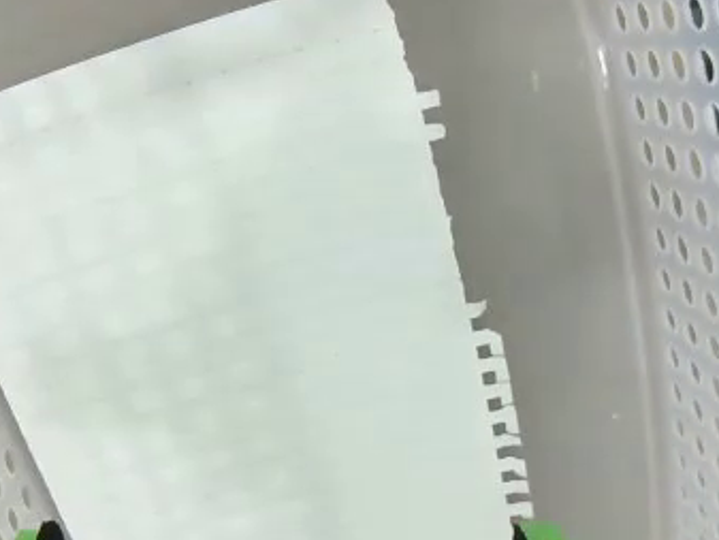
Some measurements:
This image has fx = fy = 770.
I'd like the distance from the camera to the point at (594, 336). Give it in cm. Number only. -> 22.2
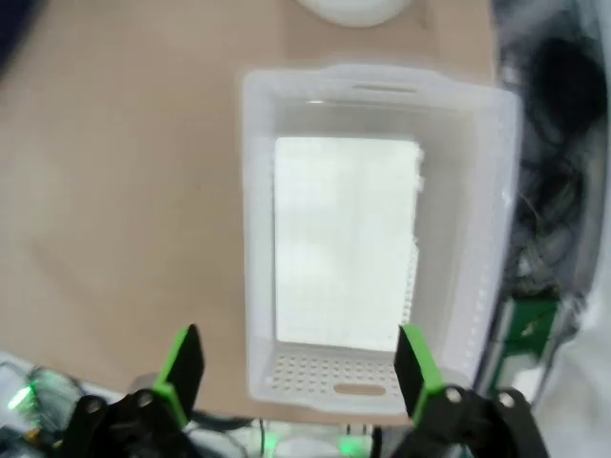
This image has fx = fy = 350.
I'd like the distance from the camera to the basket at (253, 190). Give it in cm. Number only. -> 26.4
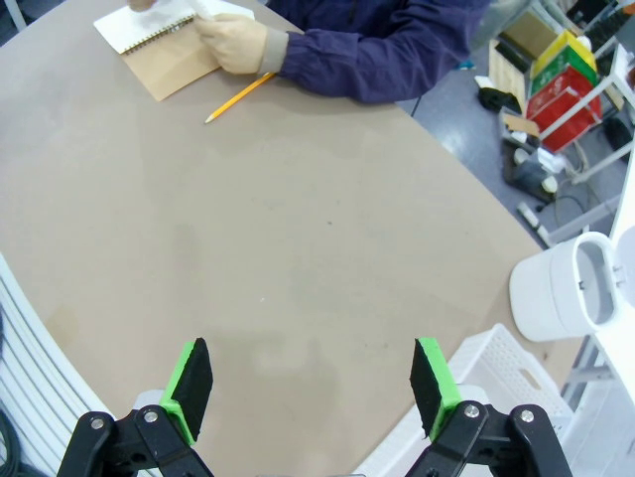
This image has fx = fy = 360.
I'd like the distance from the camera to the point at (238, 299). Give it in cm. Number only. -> 41.1
